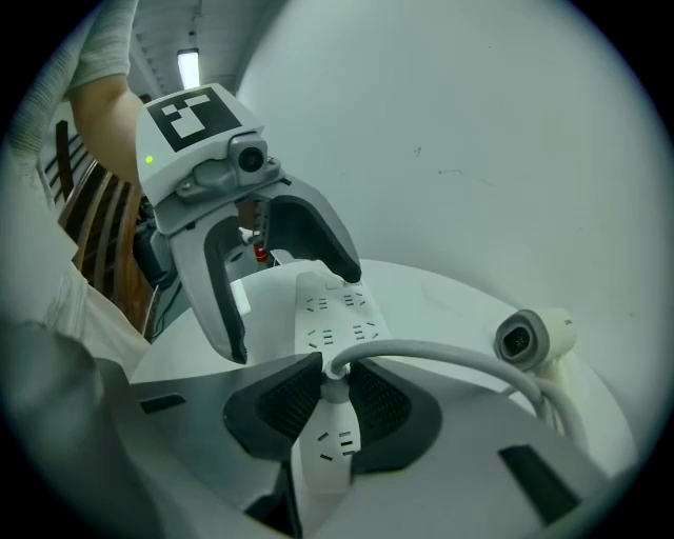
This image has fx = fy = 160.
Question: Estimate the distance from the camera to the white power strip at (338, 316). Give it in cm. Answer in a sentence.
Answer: Its depth is about 16.0 centimeters.

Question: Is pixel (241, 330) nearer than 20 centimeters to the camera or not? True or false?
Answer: True

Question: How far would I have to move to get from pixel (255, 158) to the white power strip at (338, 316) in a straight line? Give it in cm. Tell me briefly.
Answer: About 15.4 centimeters apart.

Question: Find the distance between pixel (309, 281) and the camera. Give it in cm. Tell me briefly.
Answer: About 20.5 centimeters.

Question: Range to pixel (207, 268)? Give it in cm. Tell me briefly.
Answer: 7.7 centimeters, roughly.

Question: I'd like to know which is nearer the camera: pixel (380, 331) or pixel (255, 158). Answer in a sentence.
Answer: Pixel (255, 158) is nearer.

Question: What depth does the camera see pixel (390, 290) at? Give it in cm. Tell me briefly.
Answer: Looks like 24.3 centimeters.

